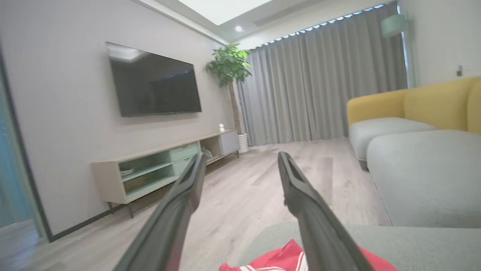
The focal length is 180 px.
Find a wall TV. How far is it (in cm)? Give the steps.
Position in the image: (154, 86)
Opposite edges: (152, 53), (155, 115)
Apparent size = sqrt((155 - 152)^2 + (115 - 53)^2) = 62 px
Actual size ≈ 74.1 cm
Depth = focal length * actual size / apparent size = 180 * 74.1 / 62 = 215.1 cm
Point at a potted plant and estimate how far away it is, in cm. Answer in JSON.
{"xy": [229, 68], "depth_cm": 314.2}
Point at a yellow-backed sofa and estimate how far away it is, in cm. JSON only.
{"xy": [413, 113], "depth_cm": 190.9}
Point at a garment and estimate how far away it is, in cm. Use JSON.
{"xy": [278, 260], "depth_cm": 34.2}
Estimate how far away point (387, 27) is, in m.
2.408
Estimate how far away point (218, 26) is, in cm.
319.9
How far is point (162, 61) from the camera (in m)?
2.253
